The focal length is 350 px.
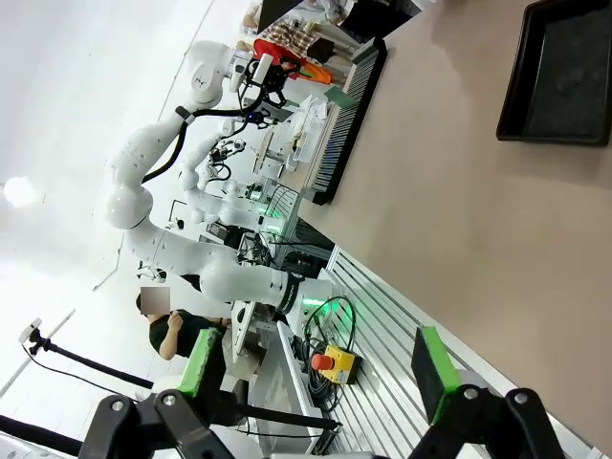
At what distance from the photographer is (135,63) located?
4.13 meters

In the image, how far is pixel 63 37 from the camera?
12.059 ft

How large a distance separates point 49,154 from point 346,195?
5.48 m

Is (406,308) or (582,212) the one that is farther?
(406,308)

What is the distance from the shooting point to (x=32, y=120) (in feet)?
12.92

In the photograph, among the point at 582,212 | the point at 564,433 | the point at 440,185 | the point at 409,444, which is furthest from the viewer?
the point at 409,444

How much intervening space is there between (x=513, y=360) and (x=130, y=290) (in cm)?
515.2

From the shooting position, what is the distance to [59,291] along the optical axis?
3597mm

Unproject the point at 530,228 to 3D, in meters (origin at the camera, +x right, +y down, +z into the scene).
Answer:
(0.210, -0.008, 0.278)

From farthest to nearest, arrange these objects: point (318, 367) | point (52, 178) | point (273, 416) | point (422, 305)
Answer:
point (52, 178), point (318, 367), point (273, 416), point (422, 305)

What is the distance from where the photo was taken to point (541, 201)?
0.887 feet

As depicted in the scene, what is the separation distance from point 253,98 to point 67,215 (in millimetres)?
5116

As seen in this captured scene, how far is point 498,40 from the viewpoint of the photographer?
0.38 meters

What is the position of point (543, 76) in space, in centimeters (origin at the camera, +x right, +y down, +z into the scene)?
(25.3, -17.1, 27.8)

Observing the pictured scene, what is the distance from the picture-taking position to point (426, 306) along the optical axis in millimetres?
395

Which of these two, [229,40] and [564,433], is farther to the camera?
[229,40]

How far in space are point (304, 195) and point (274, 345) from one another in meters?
0.59

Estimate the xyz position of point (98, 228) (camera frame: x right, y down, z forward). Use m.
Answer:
(-3.292, -0.138, 4.733)

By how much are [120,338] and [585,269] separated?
4101 millimetres

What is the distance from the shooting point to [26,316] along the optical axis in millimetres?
2808

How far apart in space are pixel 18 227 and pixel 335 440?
6112mm

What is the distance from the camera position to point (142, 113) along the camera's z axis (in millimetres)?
4405

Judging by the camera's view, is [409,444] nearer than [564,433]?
No
